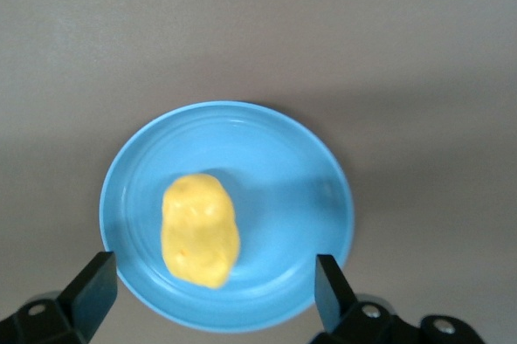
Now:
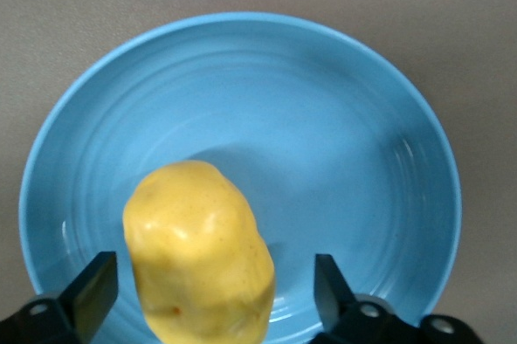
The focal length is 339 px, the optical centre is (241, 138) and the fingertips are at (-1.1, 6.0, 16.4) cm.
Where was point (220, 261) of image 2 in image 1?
[212, 230]
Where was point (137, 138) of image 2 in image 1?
[175, 154]
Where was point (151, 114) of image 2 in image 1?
[186, 143]
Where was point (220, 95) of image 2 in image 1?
[226, 139]
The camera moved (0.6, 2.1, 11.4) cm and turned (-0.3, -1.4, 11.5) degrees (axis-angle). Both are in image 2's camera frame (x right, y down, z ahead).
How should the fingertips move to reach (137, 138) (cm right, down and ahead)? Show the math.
In image 1: (175, 154)
Lens distortion: small
Without the rotation = (175, 154) rotated by (0.3, 1.4, -11.5) degrees = (188, 164)
Disparity in x = 188 - 137 = 51 px
Pixels from centre = 188 - 241 = -53 px
Depth = (focal length · move right - pixels from centre · move ahead) / disparity = (339 · 0.6 - (-53) · 11.4) / 51 = (203.4 - (-604.2)) / 51 = 807.6 / 51 = 15.8 cm
Right of the camera = (x - centre x) · depth / focal length = (137 - 241) · 15.8 / 339 = -4.8 cm
Down from the camera = (y - centre y) · depth / focal length = (138 - 138) · 15.8 / 339 = 0.0 cm
From the fingertips = (right, down, depth) - fingertips = (-4.8, 0.0, 15.8) - (-1.1, 6.0, 16.4) = (-3.7, -6.0, -0.6) cm
Between the fingers? no
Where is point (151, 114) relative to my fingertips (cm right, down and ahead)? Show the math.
In image 1: (186, 143)
Lens distortion: small
Without the rotation = (186, 143) rotated by (0.3, 1.4, -11.5) degrees = (196, 151)
Disparity in x = 196 - 151 = 45 px
Pixels from centre = 196 - 241 = -45 px
Depth = (focal length · move right - pixels from centre · move ahead) / disparity = (339 · 0.6 - (-45) · 11.4) / 45 = (203.4 - (-513)) / 45 = 716.4 / 45 = 15.9 cm
Right of the camera = (x - centre x) · depth / focal length = (151 - 241) · 15.9 / 339 = -4.2 cm
Down from the camera = (y - centre y) · depth / focal length = (114 - 138) · 15.9 / 339 = -1.1 cm
From the fingertips = (right, down, depth) - fingertips = (-4.2, -1.1, 15.9) - (-1.1, 6.0, 16.4) = (-3.1, -7.1, -0.5) cm
Between the fingers? no
